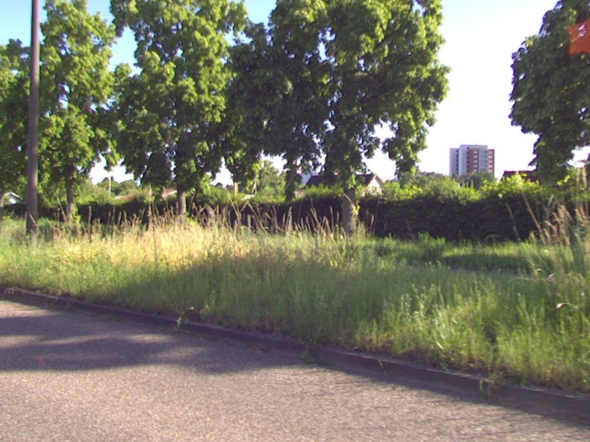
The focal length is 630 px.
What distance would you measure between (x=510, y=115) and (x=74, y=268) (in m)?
18.1

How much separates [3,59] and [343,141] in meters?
38.5

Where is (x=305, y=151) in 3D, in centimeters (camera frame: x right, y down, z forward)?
(43, -265, 2448)

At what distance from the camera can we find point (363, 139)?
2487cm

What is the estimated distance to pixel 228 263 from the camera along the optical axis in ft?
28.4

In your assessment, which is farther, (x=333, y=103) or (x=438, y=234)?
(x=438, y=234)

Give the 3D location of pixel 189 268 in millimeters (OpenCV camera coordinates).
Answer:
(-1512, 655, 9074)

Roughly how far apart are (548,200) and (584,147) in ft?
19.9

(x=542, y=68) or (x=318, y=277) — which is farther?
(x=542, y=68)

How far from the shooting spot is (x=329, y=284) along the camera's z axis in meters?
7.07

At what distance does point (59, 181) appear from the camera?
46304 millimetres

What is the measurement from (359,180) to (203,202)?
13.5 meters

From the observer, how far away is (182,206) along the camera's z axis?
34.9m

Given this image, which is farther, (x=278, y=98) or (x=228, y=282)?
(x=278, y=98)

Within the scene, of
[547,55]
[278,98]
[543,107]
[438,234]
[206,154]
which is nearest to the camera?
[547,55]

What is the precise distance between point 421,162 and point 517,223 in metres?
4.91

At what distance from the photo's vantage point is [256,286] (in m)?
8.17

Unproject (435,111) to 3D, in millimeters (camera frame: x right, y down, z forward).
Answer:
(5456, -4101, 24152)

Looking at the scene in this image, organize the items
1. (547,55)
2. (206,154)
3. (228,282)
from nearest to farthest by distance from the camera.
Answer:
(228,282)
(547,55)
(206,154)

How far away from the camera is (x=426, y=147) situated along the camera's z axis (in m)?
27.3

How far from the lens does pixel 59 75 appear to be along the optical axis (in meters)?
45.4

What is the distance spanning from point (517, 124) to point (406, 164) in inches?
230

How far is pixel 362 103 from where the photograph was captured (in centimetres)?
2710
